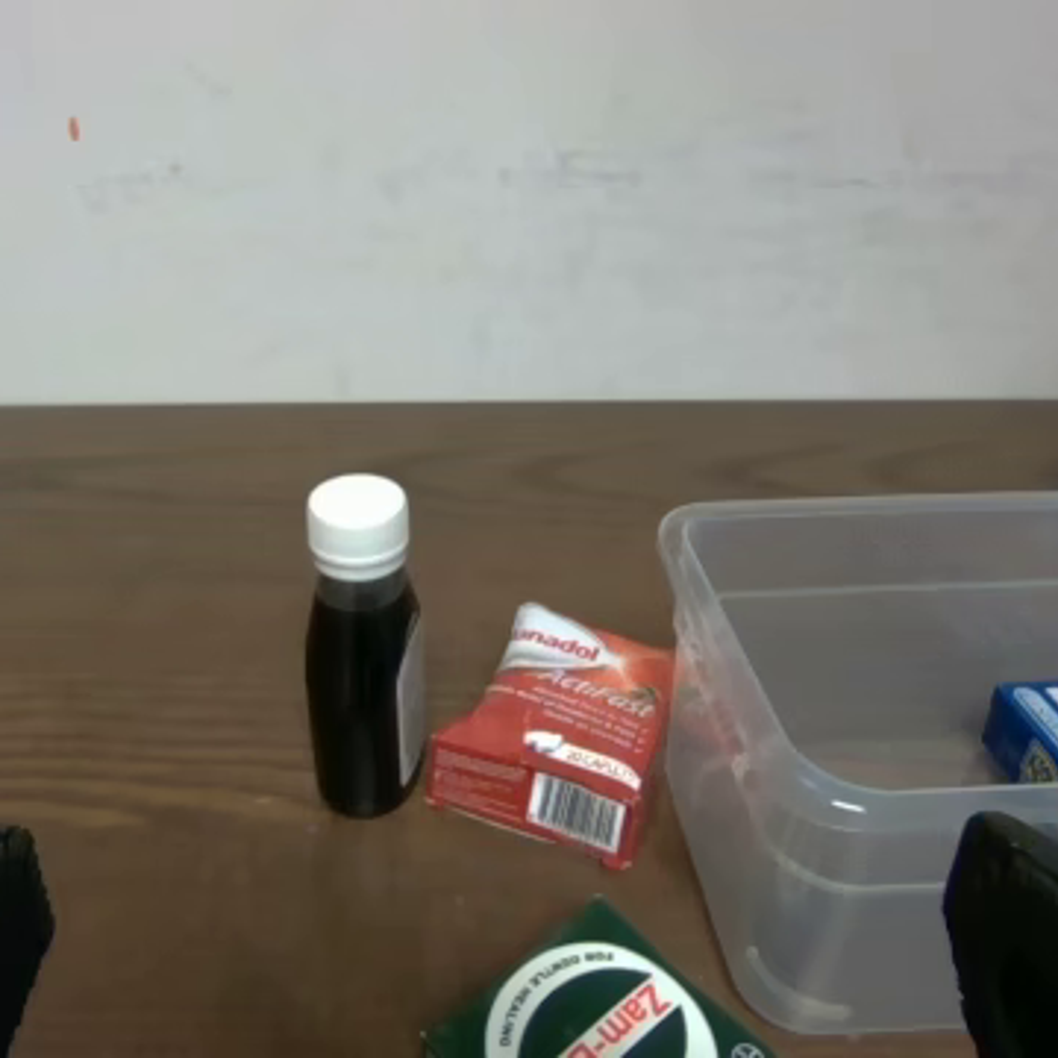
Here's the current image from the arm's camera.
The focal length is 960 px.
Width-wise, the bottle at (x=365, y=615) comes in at 0.036 m.
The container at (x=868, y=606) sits 0.318 m from the camera.
